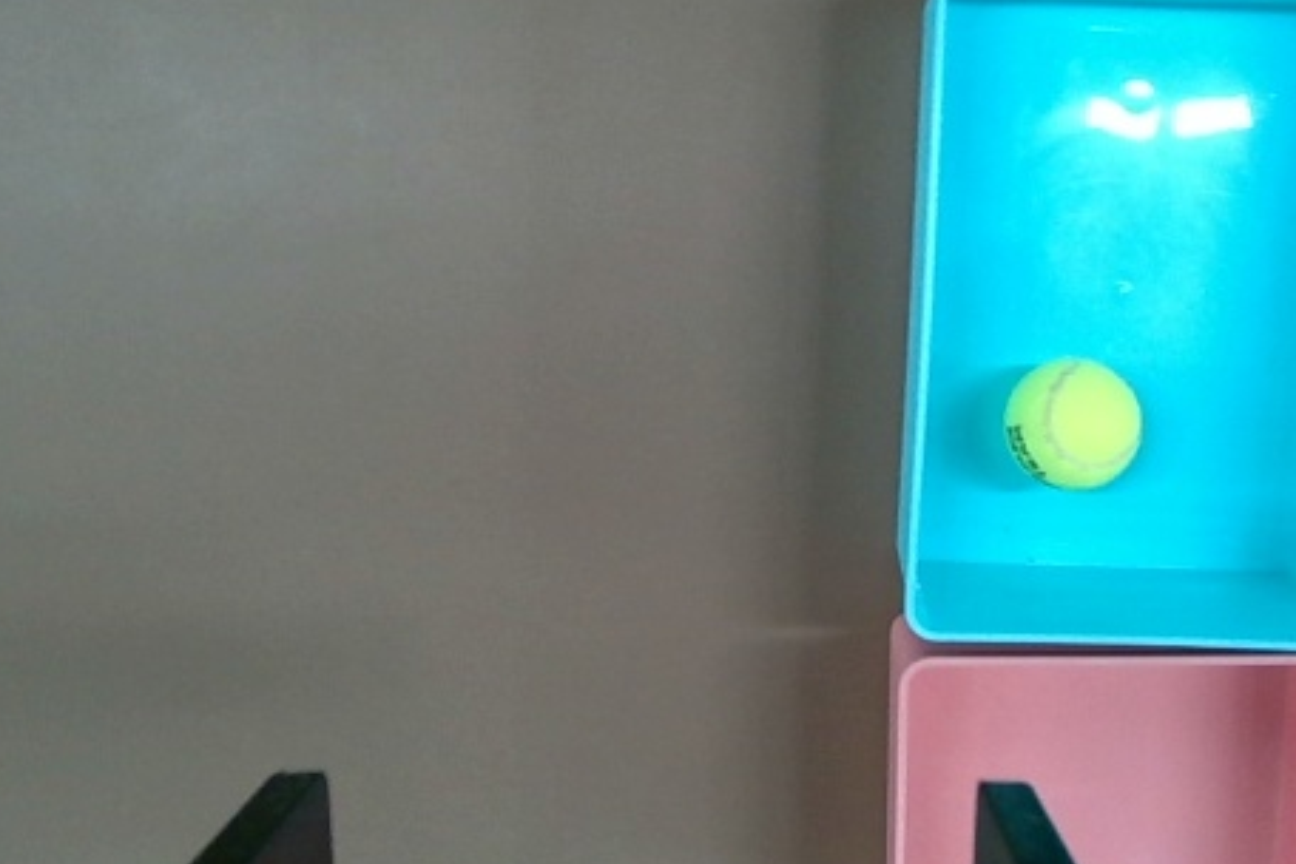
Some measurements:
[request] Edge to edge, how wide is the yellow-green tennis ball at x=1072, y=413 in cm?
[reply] 6.3 centimetres
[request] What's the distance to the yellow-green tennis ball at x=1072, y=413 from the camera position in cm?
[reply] 52.6 centimetres
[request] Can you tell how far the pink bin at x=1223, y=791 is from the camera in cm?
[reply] 60.8 centimetres
